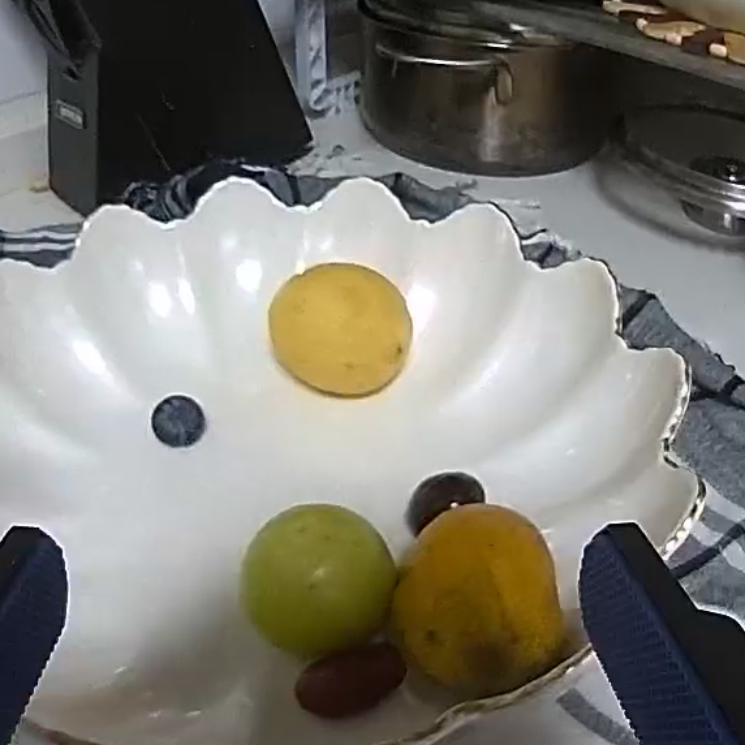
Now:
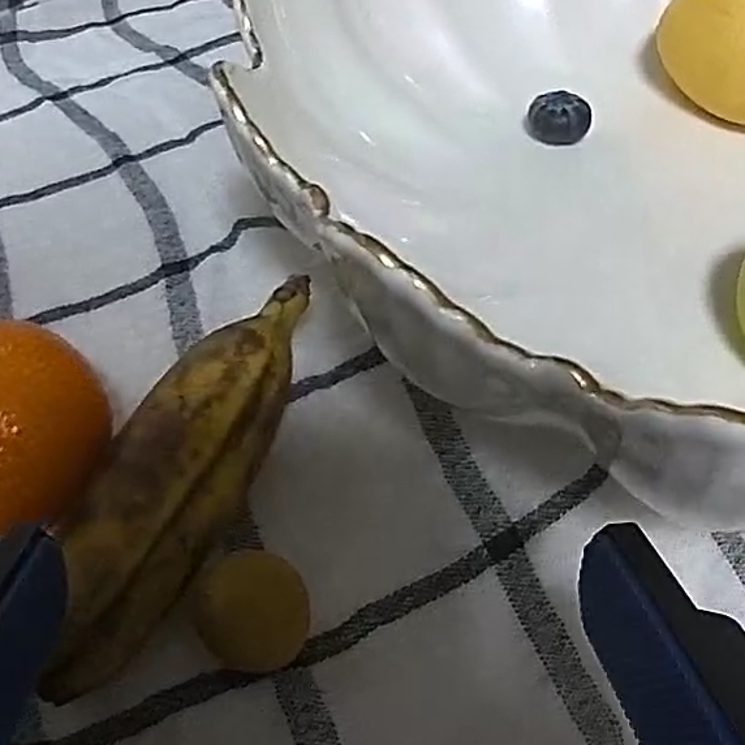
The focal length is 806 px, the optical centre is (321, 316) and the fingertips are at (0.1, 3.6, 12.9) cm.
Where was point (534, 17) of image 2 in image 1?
[167, 321]
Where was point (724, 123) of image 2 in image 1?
[333, 395]
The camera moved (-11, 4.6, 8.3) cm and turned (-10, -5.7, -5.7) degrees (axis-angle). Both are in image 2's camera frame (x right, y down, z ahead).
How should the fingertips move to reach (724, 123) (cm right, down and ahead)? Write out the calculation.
Match in image 1: (333, 395)
Lens distortion: too large to triangulate
Depth ≈ 26.8 cm
Right of the camera ≈ 15.1 cm
Down from the camera ≈ -7.2 cm
Offset = (right, down, depth) − fingertips = (15.1, -7.2, 26.8) − (0.1, 3.6, 12.9) = (15.0, -10.8, 13.9) cm
Would closing now pinch that exact spot? no
